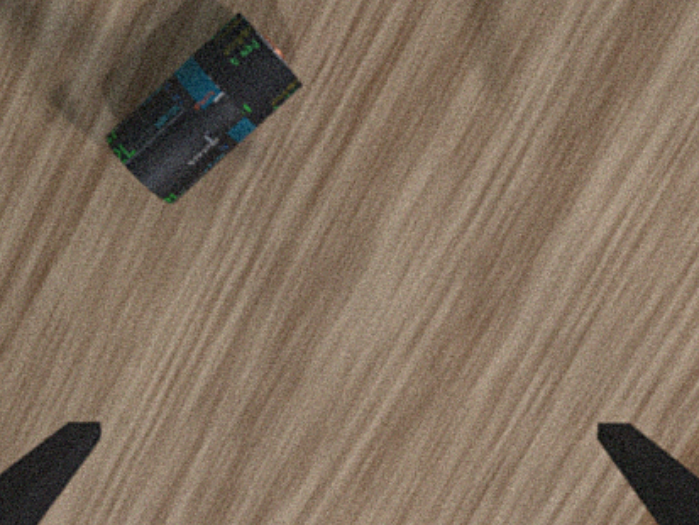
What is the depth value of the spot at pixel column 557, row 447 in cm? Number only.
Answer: 27.3
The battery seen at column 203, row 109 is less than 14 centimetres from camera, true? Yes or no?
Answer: no
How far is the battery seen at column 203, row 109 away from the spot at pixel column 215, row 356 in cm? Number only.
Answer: 8.2
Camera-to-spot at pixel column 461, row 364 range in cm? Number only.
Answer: 26.2
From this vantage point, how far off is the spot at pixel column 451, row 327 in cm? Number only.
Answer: 25.9
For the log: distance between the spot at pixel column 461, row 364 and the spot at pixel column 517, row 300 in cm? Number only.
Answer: 2.8
